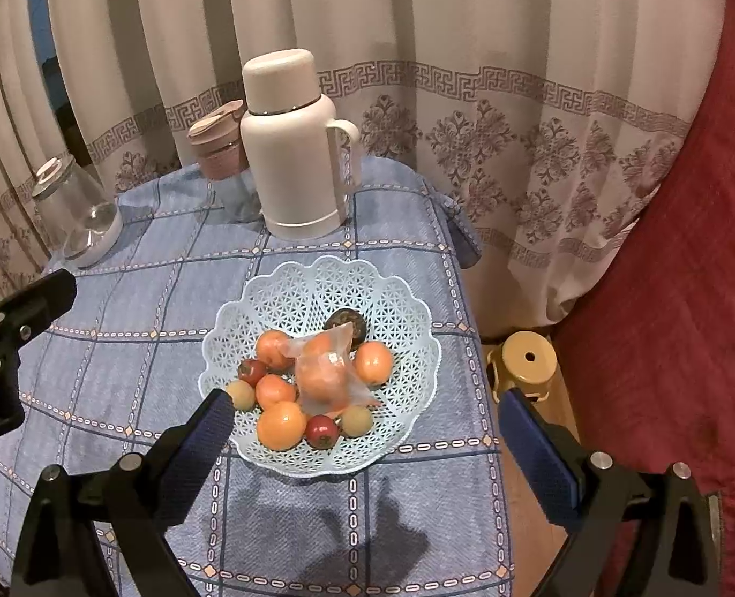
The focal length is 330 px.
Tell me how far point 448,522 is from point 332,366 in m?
0.170

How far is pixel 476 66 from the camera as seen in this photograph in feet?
1.289

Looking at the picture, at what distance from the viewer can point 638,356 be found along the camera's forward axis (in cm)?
65.4

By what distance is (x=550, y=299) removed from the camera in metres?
0.903

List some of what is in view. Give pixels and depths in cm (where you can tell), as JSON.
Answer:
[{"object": "blue checked tablecloth", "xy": [152, 314], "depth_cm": 37.1}, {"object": "glass jar", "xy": [75, 212]}, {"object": "pale blue lattice basket", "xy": [399, 292], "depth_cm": 31.9}, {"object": "red cover", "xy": [688, 297]}, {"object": "pink-lidded cup", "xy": [219, 145], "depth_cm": 35.8}, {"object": "clear plastic bag", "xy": [329, 378]}]

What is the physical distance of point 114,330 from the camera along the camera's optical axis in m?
0.358

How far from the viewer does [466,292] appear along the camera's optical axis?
40.0 centimetres

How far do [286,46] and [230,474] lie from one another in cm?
58.1

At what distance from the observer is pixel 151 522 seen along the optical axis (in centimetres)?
4.7

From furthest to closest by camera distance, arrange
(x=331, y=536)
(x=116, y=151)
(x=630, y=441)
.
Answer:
1. (x=630, y=441)
2. (x=116, y=151)
3. (x=331, y=536)

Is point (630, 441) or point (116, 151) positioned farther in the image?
point (630, 441)

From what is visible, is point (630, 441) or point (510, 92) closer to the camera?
point (510, 92)

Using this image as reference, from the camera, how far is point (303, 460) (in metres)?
0.243

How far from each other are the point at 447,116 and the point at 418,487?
530 mm

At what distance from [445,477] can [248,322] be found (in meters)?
0.243

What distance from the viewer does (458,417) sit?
0.285 metres

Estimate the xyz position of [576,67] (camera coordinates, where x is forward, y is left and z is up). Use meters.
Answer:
(0.381, -0.368, 0.404)

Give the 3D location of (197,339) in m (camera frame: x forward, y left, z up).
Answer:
(0.347, 0.198, -0.048)
